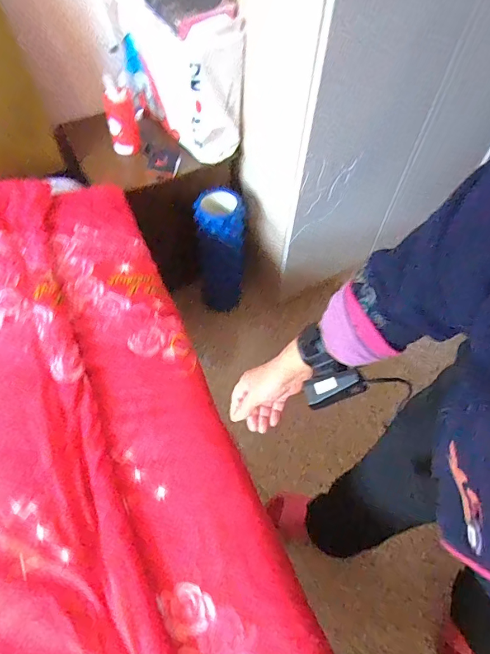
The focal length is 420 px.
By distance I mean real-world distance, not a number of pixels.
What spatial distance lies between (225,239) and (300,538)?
0.842 metres

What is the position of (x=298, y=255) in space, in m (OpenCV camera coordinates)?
(0.171, -0.228, 1.326)

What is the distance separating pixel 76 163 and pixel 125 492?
35.83 inches

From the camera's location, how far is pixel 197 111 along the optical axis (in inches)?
39.82

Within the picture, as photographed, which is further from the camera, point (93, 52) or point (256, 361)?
point (256, 361)

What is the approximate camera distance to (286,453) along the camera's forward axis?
4.038 ft

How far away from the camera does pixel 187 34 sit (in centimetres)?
91.1

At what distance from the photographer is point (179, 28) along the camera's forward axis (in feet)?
3.013

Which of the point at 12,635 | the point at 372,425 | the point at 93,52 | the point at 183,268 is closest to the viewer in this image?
the point at 12,635

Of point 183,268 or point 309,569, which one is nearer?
point 309,569

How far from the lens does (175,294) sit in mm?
1432

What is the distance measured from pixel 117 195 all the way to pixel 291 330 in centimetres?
80.7

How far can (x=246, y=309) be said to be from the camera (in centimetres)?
149.3

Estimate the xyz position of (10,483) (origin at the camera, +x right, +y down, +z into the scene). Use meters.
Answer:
(-0.324, 0.216, 0.577)

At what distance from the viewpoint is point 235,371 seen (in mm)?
1551

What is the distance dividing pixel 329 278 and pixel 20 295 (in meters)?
0.981

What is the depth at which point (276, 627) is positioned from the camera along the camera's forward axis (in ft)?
1.732

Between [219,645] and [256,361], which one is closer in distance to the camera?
[219,645]

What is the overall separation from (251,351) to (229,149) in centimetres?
71.9

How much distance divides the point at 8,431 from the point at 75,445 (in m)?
0.101

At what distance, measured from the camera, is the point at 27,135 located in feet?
3.311

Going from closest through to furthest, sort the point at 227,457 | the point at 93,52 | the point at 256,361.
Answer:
the point at 227,457, the point at 93,52, the point at 256,361

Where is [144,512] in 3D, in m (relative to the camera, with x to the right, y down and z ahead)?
(-0.142, 0.262, 0.592)
